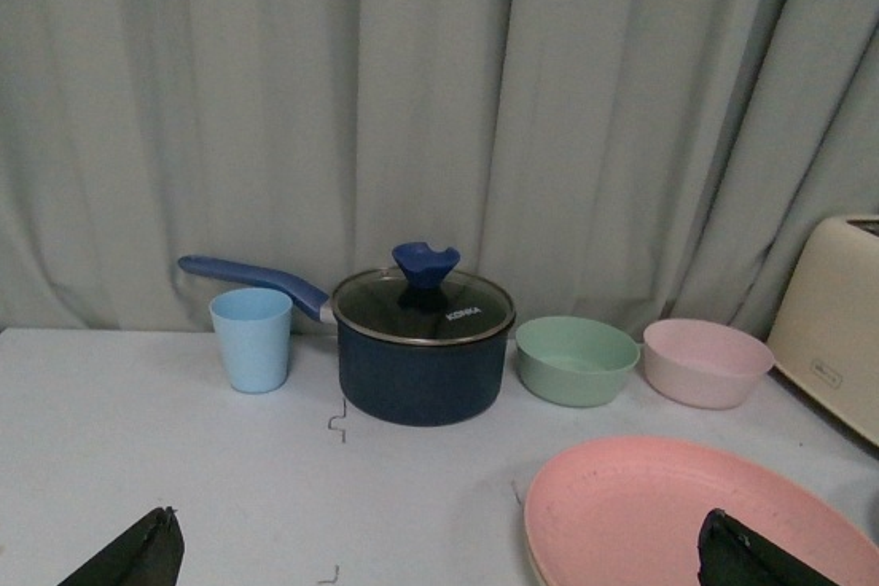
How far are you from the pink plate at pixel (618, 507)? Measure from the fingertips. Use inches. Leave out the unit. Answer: 16.3
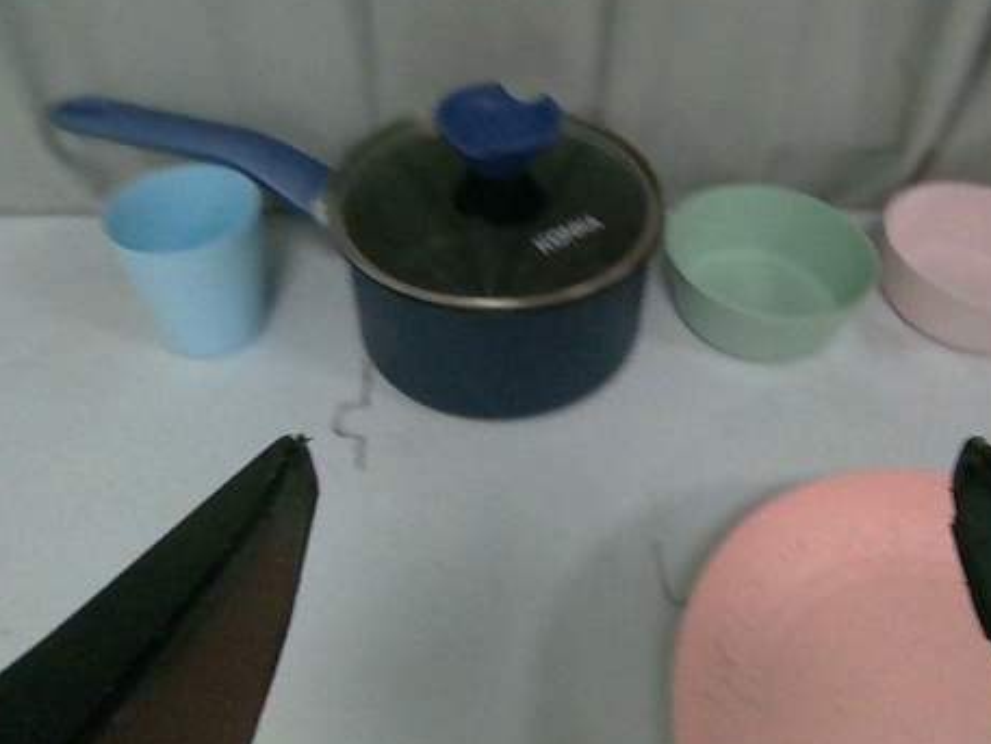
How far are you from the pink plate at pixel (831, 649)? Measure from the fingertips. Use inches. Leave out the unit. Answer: 11.8
